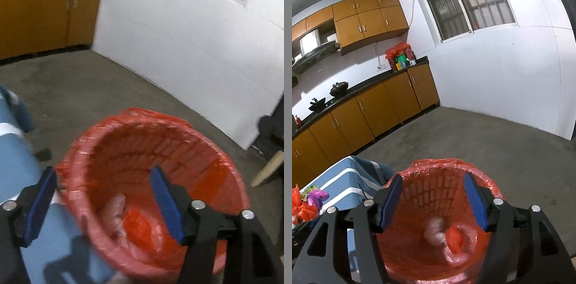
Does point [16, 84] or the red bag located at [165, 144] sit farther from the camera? point [16, 84]
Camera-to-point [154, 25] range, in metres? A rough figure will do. 1.31
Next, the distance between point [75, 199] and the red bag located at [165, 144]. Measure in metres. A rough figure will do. 0.22
